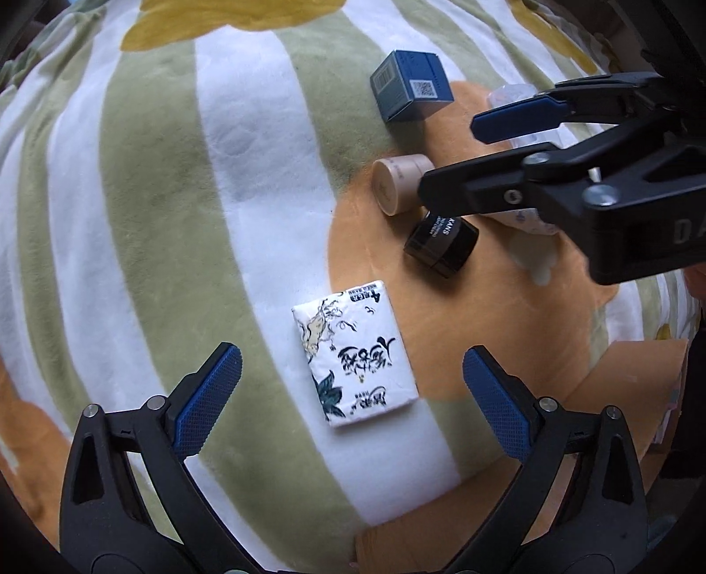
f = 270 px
The straight-line distance between the blanket at x=133, y=221 and the tissue pack at x=355, y=364 is 14.6 centimeters.
The straight-line distance between the surface at x=256, y=107 and the surface at x=448, y=63 is 16.7 centimeters.
The straight-line distance between the surface at x=441, y=186 and the surface at x=511, y=394 is 7.5 centimeters.
